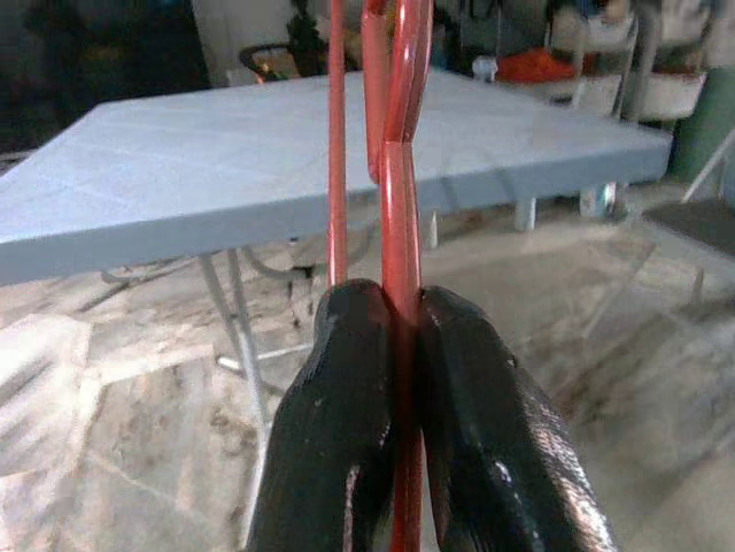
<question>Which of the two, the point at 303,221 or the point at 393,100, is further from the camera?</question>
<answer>Probably the point at 303,221.</answer>
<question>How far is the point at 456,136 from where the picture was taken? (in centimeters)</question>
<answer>58.9 centimeters.</answer>
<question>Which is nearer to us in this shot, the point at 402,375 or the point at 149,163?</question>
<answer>The point at 402,375 is closer to the camera.</answer>
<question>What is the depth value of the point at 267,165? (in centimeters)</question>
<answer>51.5 centimeters from the camera.</answer>
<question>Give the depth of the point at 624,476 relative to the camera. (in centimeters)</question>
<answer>94.2 centimeters from the camera.</answer>
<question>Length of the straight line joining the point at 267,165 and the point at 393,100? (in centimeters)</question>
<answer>The distance is about 43.5 centimeters.</answer>
